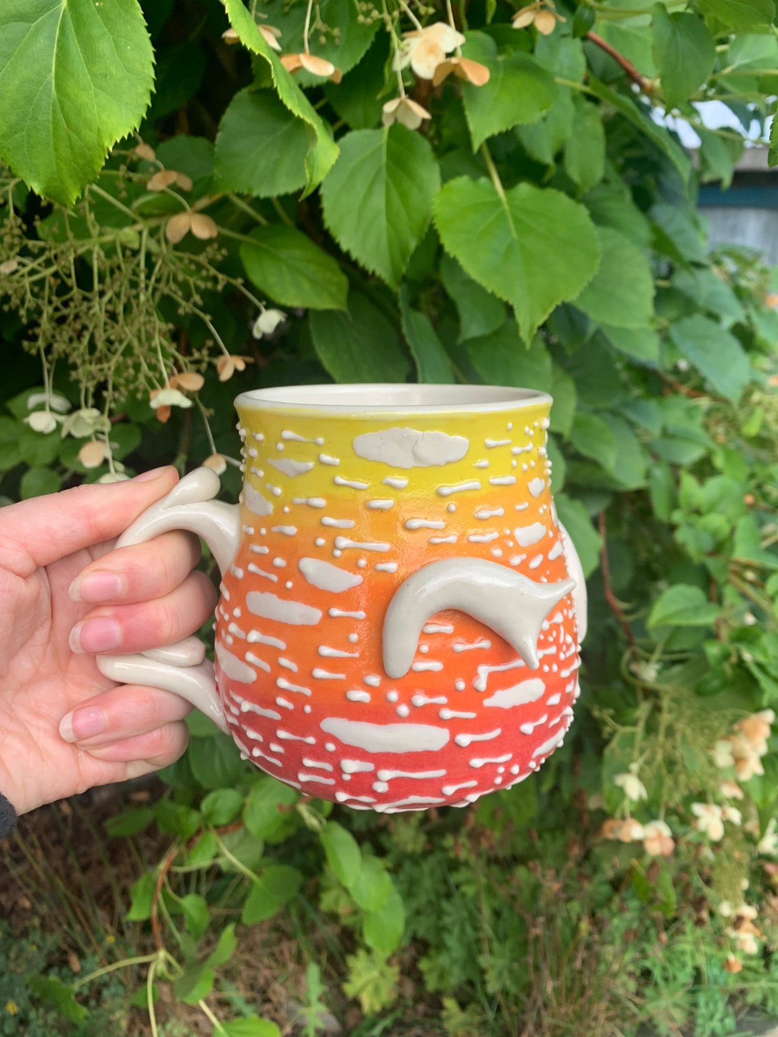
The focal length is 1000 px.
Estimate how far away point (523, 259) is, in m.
0.31
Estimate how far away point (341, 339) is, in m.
0.35
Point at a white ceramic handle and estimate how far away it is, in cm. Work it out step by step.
Position in the image: (190, 650)
Opposite edges: (169, 690), (198, 468)
Size in pixels = sqrt((198 - 169)^2 + (690 - 468)^2) = 224 px
True size ≈ 6.2 cm
Depth = focal length * true size / size in pixels = 1000 * 6.2 / 224 = 27.7 cm
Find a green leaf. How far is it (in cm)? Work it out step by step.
Position in the image: (518, 242)
Opposite edges: (439, 195), (584, 284)
Size in pixels = sqrt((584 - 439)^2 + (284 - 195)^2) = 170 px
True size ≈ 5.2 cm
Depth = focal length * true size / size in pixels = 1000 * 5.2 / 170 = 30.6 cm
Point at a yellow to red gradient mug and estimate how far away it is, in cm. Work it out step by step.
Position in the image: (384, 592)
Opposite edges: (363, 385), (400, 808)
Size in pixels = sqrt((400 - 363)^2 + (808 - 385)^2) = 425 px
True size ≈ 10.3 cm
Depth = focal length * true size / size in pixels = 1000 * 10.3 / 425 = 24.2 cm
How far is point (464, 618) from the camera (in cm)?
24.0
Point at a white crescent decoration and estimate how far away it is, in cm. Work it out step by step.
Position in the image: (471, 597)
Opposite edges: (384, 618), (573, 589)
Size in pixels = sqrt((573 - 384)^2 + (618 - 589)^2) = 191 px
True size ≈ 4.5 cm
Depth = focal length * true size / size in pixels = 1000 * 4.5 / 191 = 23.6 cm
